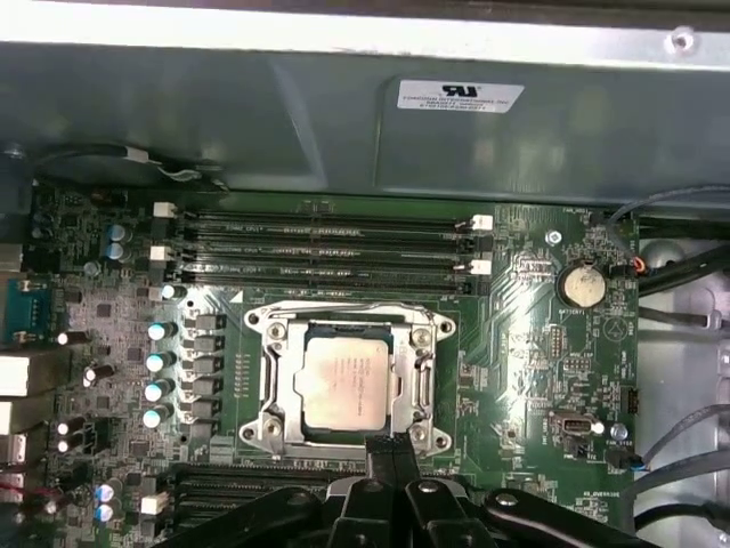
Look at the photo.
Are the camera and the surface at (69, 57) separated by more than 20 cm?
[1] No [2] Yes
[1]

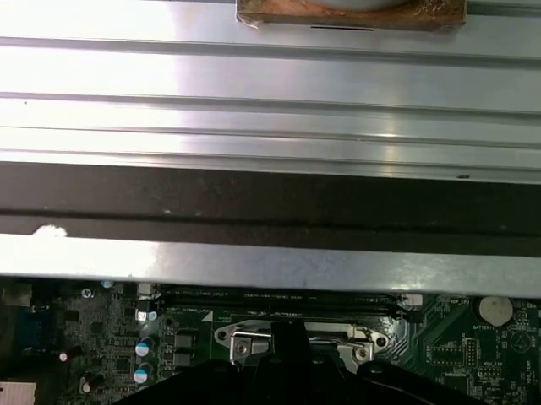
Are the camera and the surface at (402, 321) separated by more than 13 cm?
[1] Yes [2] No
[1]

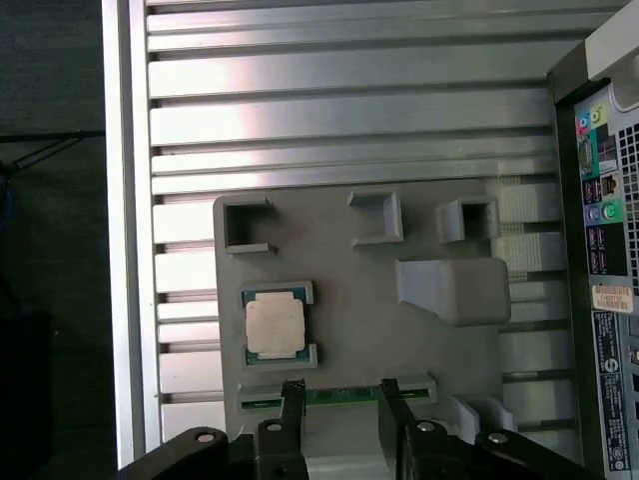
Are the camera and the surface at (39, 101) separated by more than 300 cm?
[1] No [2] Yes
[1]

